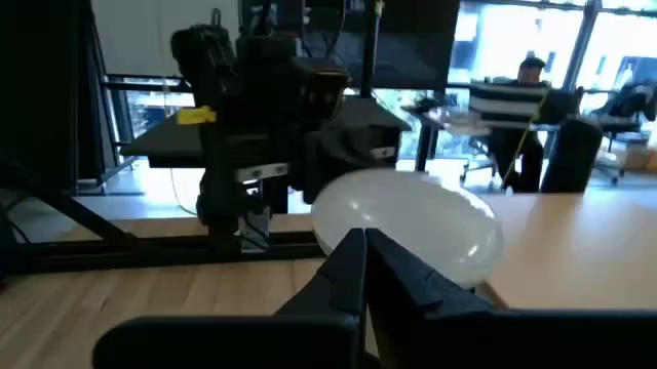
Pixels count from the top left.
Q1. quick q: point (140, 108) under 5 metres from the cam?
[A] Yes [B] No
A1. [A] Yes

Q2. In terms of depth, which comes first from the camera: point (350, 187) or point (448, 43)?
[A] point (448, 43) [B] point (350, 187)
A2. [B] point (350, 187)

Q3. Guess how far point (406, 21) is from the lens.
[A] 6.16 metres [B] 0.61 metres [C] 2.85 metres [D] 1.32 metres
A3. [C] 2.85 metres

Q4. Now find how far point (448, 43) is from point (506, 36).
[A] 0.27 metres [B] 1.25 metres [C] 0.58 metres [D] 0.13 metres
A4. [C] 0.58 metres

Q5. Figure out the depth difference between point (503, 52) and the closer point (200, 262)
[A] 1.36 metres [B] 2.47 metres [C] 8.17 metres [D] 4.49 metres
A5. [B] 2.47 metres

